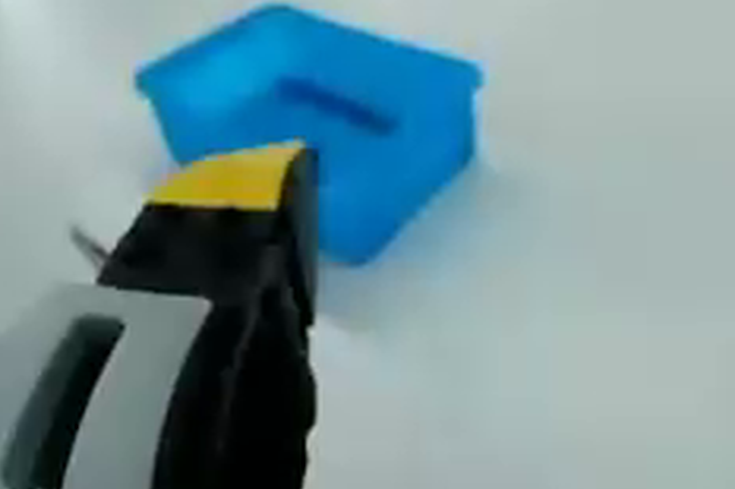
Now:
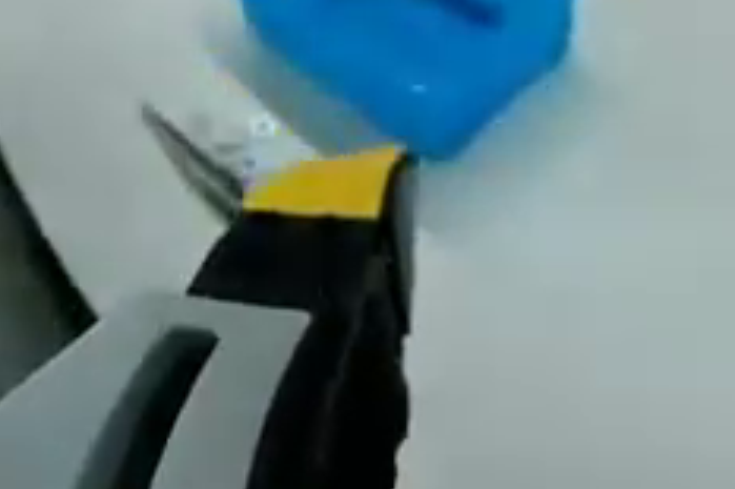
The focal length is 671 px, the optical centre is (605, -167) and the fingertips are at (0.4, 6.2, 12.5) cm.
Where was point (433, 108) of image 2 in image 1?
[340, 209]
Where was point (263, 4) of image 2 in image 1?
[180, 129]
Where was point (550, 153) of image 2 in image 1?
[463, 250]
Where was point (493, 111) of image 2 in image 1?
[404, 215]
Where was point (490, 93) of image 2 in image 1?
[400, 198]
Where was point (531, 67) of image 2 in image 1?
[438, 171]
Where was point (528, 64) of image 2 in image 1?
[434, 168]
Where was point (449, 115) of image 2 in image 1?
[357, 215]
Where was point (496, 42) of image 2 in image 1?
[402, 148]
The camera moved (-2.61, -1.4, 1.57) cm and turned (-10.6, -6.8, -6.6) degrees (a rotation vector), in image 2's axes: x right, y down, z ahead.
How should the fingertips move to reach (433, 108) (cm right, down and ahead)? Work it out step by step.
Same point in image 1: (340, 209)
Lens distortion: too large to triangulate
Depth ≈ 24.8 cm
Right of the camera ≈ -6.9 cm
Down from the camera ≈ 11.1 cm
From the fingertips = (right, down, depth) - fingertips = (-6.9, 11.1, 24.8) - (0.4, 6.2, 12.5) = (-7.3, 4.9, 12.3) cm
Is that point where the fingertips would close? no
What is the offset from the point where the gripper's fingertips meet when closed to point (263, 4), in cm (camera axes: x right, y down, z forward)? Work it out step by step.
Same point in image 1: (180, 129)
Lens distortion: too large to triangulate
Depth ≈ 30.6 cm
Right of the camera ≈ -17.6 cm
Down from the camera ≈ 8.8 cm
From the fingertips = (right, down, depth) - fingertips = (-17.6, 8.8, 30.6) - (0.4, 6.2, 12.5) = (-18.0, 2.6, 18.1) cm
Is that point where the fingertips would close? no
